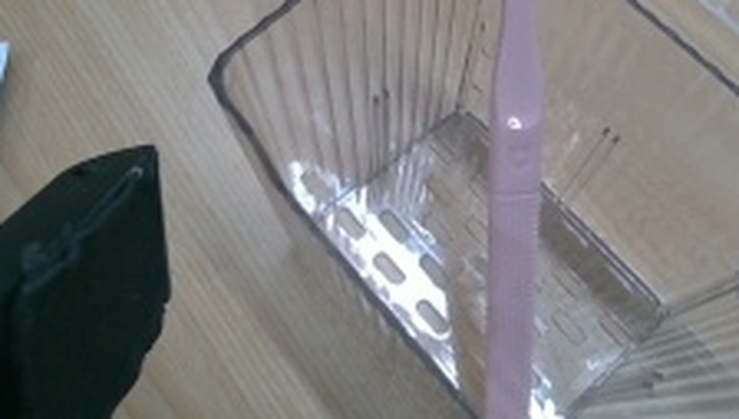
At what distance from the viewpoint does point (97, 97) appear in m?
0.26

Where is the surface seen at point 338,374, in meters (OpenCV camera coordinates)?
(-0.009, 0.049, 0.222)

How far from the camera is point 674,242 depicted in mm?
214

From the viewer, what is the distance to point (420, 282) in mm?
232

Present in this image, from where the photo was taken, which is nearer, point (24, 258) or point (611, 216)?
point (24, 258)

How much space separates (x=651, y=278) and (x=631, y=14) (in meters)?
0.10

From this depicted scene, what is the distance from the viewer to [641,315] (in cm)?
22.6

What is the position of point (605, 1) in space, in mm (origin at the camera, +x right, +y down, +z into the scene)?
(55, -49, 163)

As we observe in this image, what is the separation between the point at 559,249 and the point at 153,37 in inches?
6.44

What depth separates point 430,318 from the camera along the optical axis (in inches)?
8.96

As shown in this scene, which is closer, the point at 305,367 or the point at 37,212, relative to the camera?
the point at 37,212

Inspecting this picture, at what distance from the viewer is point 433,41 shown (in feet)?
0.64

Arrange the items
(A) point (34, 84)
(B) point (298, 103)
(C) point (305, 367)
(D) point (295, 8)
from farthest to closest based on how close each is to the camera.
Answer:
(A) point (34, 84) > (C) point (305, 367) > (B) point (298, 103) > (D) point (295, 8)

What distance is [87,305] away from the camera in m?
0.08

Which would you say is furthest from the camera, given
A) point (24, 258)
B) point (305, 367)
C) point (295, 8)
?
point (305, 367)

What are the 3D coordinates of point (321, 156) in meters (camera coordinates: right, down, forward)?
(-0.013, -0.015, 0.202)

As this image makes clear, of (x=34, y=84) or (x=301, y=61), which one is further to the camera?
(x=34, y=84)

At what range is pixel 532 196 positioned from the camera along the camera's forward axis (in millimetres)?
171

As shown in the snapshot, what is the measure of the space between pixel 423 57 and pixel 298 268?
8.0 centimetres

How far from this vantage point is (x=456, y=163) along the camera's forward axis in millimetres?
246

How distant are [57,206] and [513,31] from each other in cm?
10.9

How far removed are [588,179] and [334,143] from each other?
8.1cm

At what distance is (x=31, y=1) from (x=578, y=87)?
206mm
